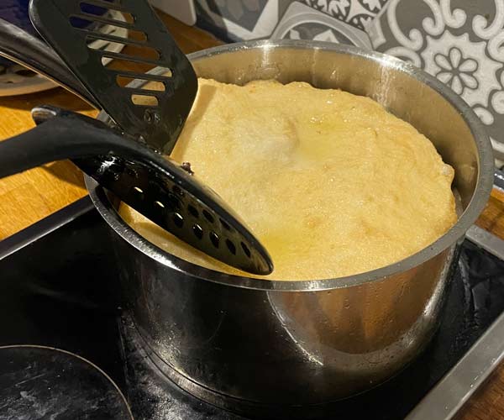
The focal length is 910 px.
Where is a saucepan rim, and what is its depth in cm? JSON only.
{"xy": [327, 282], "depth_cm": 47.2}
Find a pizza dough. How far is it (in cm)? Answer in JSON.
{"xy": [312, 177], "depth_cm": 55.5}
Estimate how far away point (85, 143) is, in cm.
42.2
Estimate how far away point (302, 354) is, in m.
0.508
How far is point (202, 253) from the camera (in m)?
0.509
